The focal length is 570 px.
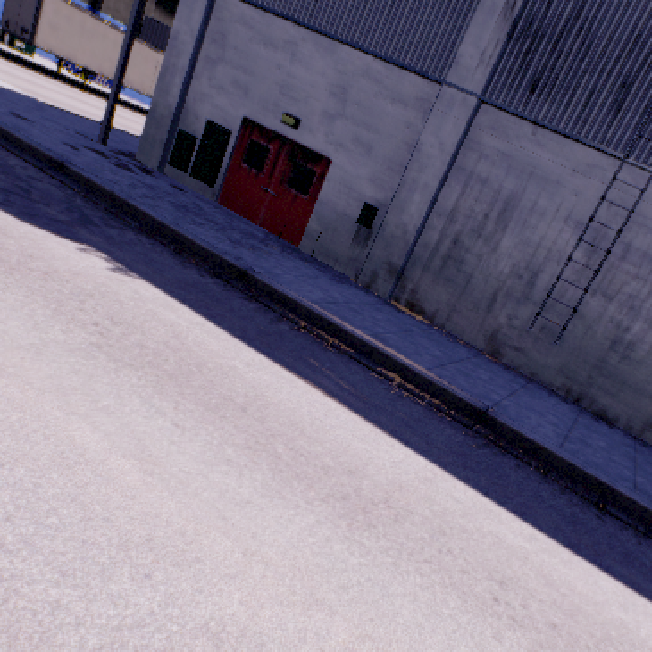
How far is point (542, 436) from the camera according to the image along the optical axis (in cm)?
860

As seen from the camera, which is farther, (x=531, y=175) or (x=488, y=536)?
(x=531, y=175)

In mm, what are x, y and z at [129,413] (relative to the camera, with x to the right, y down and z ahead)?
(-1664, 796, 5104)

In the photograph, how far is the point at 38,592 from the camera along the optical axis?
3.04m

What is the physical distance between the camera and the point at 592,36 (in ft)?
39.8

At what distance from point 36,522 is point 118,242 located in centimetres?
722

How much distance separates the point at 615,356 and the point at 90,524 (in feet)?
37.1

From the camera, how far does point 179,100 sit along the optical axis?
17281mm

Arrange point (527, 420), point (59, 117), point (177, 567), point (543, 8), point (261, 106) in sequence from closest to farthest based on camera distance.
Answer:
1. point (177, 567)
2. point (527, 420)
3. point (543, 8)
4. point (261, 106)
5. point (59, 117)

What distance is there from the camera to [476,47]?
43.1ft

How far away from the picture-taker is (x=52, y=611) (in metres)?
2.96

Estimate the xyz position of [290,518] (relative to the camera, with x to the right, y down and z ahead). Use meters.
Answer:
(-0.27, 1.57, 4.48)

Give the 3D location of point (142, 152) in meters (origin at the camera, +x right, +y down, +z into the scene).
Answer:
(-5.12, -4.78, 17.99)

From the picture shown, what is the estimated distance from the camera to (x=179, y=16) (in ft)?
56.2

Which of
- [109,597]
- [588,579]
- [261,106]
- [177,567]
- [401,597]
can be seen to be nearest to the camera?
[109,597]

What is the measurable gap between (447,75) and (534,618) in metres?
12.1

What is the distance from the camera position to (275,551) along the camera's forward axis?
4.04m

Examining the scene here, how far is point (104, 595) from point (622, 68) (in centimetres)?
1316

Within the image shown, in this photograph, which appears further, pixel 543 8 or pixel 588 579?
pixel 543 8

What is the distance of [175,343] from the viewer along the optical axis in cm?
698

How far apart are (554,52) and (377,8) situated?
14.5 ft

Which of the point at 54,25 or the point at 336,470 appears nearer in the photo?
the point at 336,470

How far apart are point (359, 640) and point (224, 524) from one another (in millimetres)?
1290
